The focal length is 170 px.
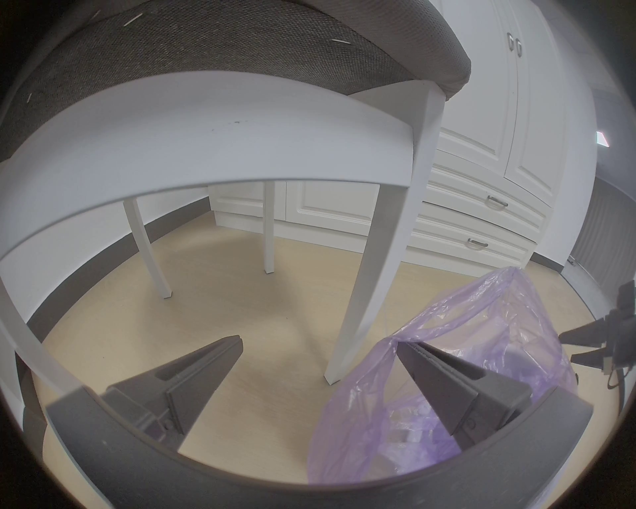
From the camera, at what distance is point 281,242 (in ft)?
2.353

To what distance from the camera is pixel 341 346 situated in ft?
0.689

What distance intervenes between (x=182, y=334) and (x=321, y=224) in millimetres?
574

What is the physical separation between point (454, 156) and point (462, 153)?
0.032m

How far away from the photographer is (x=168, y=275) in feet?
1.524

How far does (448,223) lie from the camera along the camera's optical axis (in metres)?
0.541

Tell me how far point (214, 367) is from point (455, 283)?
80.5 cm

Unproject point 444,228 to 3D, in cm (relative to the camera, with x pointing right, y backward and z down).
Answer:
(47.9, -55.5, -10.3)

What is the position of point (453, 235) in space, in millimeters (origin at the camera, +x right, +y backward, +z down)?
(530, -558, -77)

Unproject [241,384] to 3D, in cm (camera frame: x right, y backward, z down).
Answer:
(-14.3, -25.8, 24.2)

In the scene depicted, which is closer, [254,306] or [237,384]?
[237,384]

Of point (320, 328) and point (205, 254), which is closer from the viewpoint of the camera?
point (320, 328)

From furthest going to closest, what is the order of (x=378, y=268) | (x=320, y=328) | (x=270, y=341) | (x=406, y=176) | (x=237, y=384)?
(x=320, y=328), (x=270, y=341), (x=237, y=384), (x=378, y=268), (x=406, y=176)

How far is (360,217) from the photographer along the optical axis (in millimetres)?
619

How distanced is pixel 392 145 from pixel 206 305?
1.657ft

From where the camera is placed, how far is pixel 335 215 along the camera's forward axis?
638 mm

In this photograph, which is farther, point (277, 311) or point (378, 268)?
point (277, 311)

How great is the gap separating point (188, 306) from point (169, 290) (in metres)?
0.086

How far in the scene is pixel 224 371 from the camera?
7.3cm

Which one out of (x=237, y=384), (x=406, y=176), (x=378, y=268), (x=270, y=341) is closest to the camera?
(x=406, y=176)

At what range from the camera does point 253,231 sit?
75.7 cm

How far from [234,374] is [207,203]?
3.262 ft

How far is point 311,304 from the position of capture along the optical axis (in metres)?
0.455
